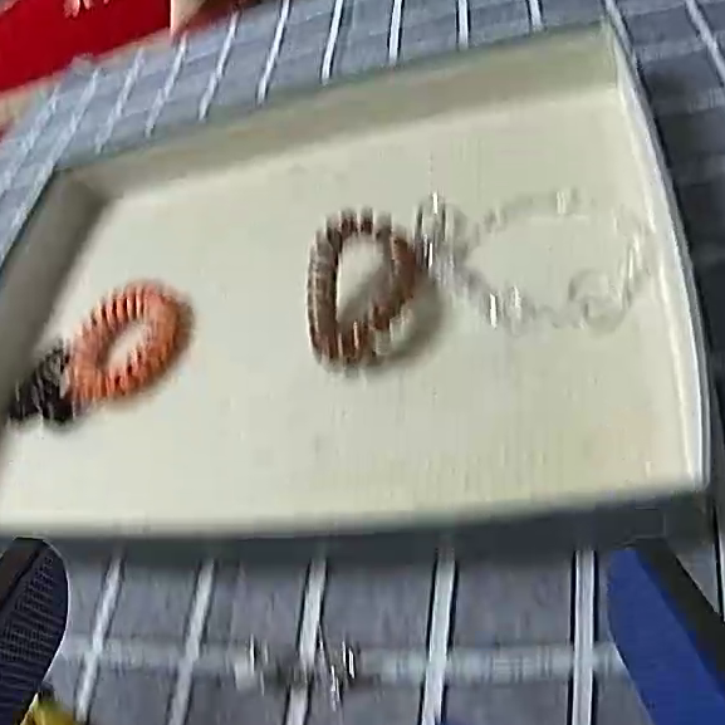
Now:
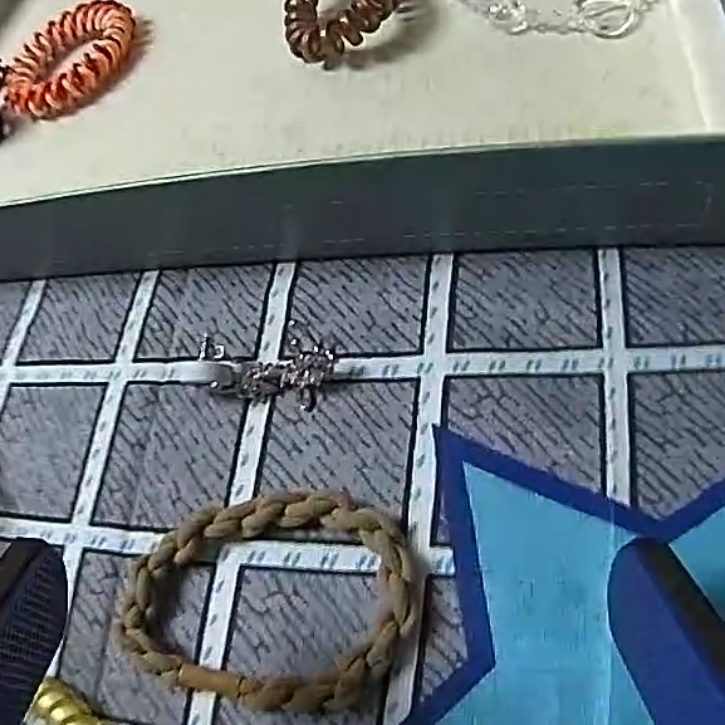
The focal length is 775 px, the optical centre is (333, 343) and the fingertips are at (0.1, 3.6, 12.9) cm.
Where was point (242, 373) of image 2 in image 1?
[286, 665]
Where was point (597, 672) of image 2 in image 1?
out of view
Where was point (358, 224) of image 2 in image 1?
[375, 543]
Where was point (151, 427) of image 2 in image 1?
[216, 702]
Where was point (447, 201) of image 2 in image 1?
[443, 535]
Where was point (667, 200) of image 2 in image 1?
[632, 518]
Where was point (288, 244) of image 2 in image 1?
[319, 552]
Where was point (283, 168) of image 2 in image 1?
[308, 510]
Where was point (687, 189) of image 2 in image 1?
[645, 518]
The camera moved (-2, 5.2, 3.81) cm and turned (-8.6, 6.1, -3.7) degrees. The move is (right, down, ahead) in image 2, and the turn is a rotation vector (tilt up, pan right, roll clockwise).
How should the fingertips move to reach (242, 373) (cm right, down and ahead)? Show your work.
Same point in image 1: (286, 665)
Lens distortion: too large to triangulate
Depth by eye ~ 18.0 cm
Right of the camera = (x - centre x) * depth / focal length = (242 - 333) * 18.0 / 775 = -2.1 cm
Down from the camera = (y - centre y) * depth / focal length = (373 - 343) * 18.0 / 775 = 0.7 cm
Offset = (right, down, depth) - fingertips = (-2.1, 0.7, 18.0) - (0.1, 3.6, 12.9) = (-2.2, -2.9, 5.1) cm
Between the fingers? no
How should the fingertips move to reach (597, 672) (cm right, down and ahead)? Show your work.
Same point in image 1: out of view, so can't triangulate
Depth by eye ~ 12.6 cm
Right of the camera ~ 4.8 cm
Down from the camera ~ 6.0 cm
Offset = (right, down, depth) - fingertips = (4.8, 6.0, 12.6) - (0.1, 3.6, 12.9) = (4.7, 2.4, -0.3) cm
Between the fingers? no
